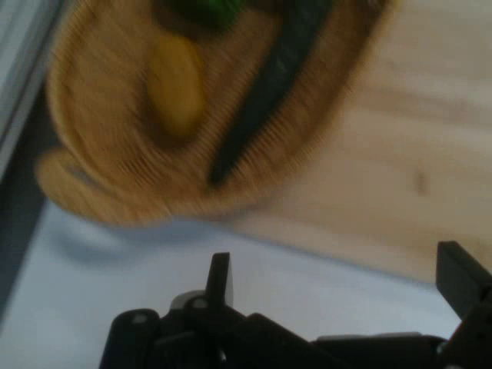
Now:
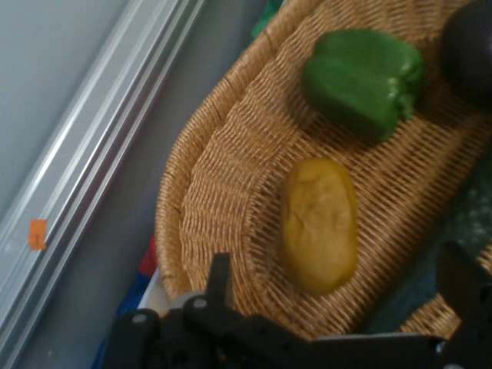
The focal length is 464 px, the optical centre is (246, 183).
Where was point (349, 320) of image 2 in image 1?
[208, 158]
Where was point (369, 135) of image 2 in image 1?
[213, 23]
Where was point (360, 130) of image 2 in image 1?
[205, 19]
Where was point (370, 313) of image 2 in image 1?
[222, 149]
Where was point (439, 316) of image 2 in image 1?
[267, 140]
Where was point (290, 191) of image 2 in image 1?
[152, 63]
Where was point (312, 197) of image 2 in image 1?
[168, 64]
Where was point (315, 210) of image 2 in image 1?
[170, 72]
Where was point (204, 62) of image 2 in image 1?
out of view
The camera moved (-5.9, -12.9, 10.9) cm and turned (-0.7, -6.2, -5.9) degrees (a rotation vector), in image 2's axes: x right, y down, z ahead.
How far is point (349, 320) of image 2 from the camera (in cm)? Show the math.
Same point in image 1: (208, 158)
Lens distortion: small
Without the rotation = (208, 158) rotated by (0.7, 6.2, 5.9) degrees = (261, 151)
Shift in y = 151 - 320 = -169 px
Pixels from centre = 151 - 183 = -32 px
Depth = (focal length · move down - pixels from centre · move ahead) / shift = (464 · (-12.9) - (-32) · 10.9) / (-169) = (-5985.6 - (-348.8)) / (-169) = -5636.8 / (-169) = 33.4 cm
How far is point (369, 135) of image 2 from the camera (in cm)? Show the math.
Same point in image 1: (213, 23)
Lens distortion: small
Without the rotation = (213, 23) rotated by (0.7, 6.2, 5.9) degrees = (280, 17)
Shift in y = 17 - 135 = -118 px
Pixels from centre = 17 - 183 = -166 px
Depth = (focal length · move down - pixels from centre · move ahead) / shift = (464 · (-12.9) - (-166) · 10.9) / (-118) = (-5985.6 - (-1809.4)) / (-118) = -4176.2 / (-118) = 35.4 cm
